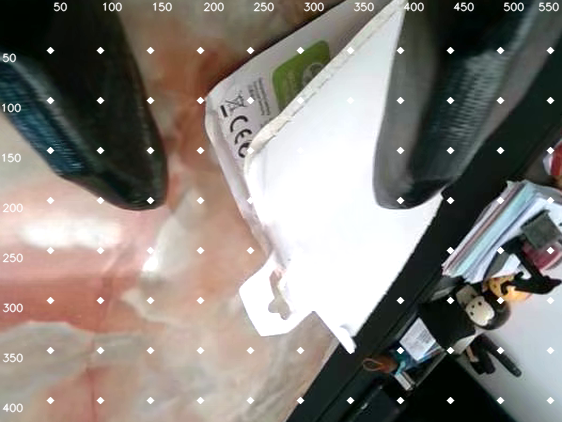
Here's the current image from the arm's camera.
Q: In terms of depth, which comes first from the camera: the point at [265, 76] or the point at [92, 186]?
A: The point at [92, 186].
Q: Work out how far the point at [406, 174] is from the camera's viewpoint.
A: ~0.082 meters.
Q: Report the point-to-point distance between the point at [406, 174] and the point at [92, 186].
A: ~0.062 meters.
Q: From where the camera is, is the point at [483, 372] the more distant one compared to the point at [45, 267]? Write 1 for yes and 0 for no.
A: 1
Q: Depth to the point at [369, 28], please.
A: ~0.124 meters.
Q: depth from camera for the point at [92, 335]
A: ~0.143 meters.
